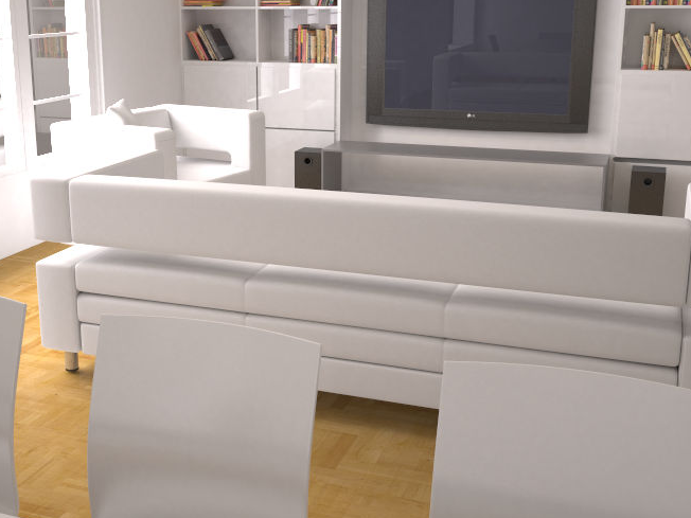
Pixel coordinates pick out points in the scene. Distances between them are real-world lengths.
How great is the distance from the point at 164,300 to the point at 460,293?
3.71 ft

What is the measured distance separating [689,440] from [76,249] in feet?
9.57

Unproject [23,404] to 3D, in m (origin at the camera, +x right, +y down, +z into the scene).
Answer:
(-1.26, 0.57, 3.62)

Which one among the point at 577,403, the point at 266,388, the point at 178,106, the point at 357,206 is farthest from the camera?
the point at 178,106

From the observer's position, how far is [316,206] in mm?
3296

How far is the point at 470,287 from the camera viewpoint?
3.42 metres

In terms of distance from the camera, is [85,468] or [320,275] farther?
[320,275]

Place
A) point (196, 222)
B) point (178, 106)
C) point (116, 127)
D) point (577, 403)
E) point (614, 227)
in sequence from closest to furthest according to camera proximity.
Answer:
point (577, 403)
point (614, 227)
point (196, 222)
point (116, 127)
point (178, 106)

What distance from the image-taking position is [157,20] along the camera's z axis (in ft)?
23.1

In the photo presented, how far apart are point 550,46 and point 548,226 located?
13.4 ft

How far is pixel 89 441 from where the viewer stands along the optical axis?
1.88 metres

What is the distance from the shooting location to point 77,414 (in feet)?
11.6

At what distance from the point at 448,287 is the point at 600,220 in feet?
2.05

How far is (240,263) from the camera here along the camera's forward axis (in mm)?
3674

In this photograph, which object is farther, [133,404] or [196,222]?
[196,222]

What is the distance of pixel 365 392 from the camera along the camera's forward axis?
3.44 meters

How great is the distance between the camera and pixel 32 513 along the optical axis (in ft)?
9.42

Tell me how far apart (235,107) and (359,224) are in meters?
4.41

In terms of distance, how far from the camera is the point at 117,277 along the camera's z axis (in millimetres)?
3643

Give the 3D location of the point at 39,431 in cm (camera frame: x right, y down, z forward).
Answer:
(-112, 63, 340)

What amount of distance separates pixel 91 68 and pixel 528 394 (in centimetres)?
527

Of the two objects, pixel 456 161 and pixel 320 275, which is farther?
pixel 456 161

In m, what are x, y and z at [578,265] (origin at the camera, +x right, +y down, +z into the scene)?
(0.74, 0.02, 3.07)
